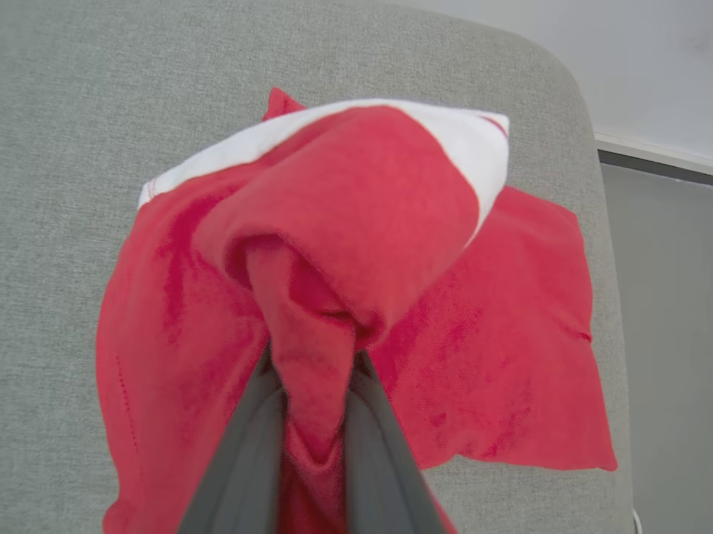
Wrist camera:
distance camera pixel x=531, y=111
Measure in cm.
29.4 cm
Less than 100 cm from the camera: is that where the grey floor located at x=684, y=334 is? Yes or no?
yes
Is pixel x=496, y=37 less than 70 cm out from the lens? Yes or no?
yes
camera to the baseboard located at x=684, y=159 distance pls
Measure in cm.
77.9 cm
Looking at this photo, what's the depth of pixel x=664, y=431? Measure in cm.
63.9 cm
Pixel x=405, y=58 — depth? Measure in cm.
26.8 cm
